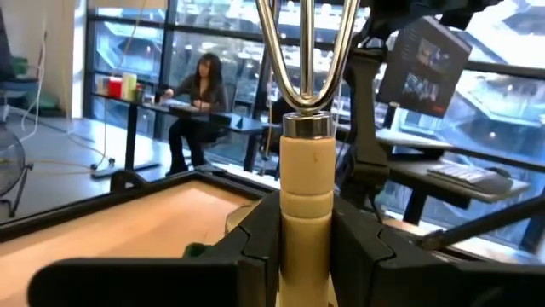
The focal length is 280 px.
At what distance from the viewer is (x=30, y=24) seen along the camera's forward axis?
3912mm

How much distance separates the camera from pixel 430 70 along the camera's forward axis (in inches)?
46.32

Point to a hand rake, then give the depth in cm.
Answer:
[306, 128], 8.3 cm

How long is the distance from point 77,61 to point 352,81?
16.916 ft

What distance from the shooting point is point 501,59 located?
259.4cm

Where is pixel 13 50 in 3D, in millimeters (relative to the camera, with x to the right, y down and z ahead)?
(-3727, -1500, 3892)

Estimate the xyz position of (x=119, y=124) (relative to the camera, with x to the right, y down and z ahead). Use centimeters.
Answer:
(-232.8, -48.1, 410.2)

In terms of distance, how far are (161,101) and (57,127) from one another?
2448mm

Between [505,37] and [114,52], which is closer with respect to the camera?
[505,37]

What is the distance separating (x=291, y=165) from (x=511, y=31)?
11.479 ft

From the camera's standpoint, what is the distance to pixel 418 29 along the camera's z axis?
3.365 feet

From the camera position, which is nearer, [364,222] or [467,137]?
[364,222]

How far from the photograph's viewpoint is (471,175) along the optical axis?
918 mm

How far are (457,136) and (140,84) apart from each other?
3.123m

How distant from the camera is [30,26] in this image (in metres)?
3.922

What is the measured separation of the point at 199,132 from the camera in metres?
2.759

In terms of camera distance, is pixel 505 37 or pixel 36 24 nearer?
pixel 505 37

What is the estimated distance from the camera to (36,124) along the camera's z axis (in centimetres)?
379.0
